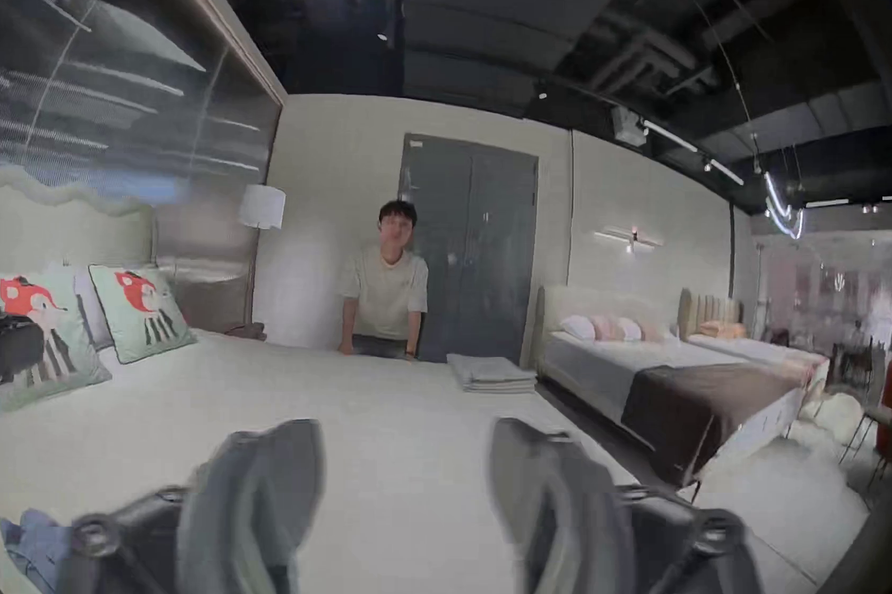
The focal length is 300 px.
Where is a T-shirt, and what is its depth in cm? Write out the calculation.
Position in the image: (388, 293)
Edges: (340, 285), (426, 298)
Apparent size = sqrt((426 - 340)^2 + (298 - 285)^2) = 87 px
Real size: about 43.0 cm
Depth = focal length * real size / apparent size = 300 * 43.0 / 87 = 148.3 cm
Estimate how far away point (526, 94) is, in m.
2.40
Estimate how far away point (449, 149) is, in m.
2.82
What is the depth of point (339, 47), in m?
2.66
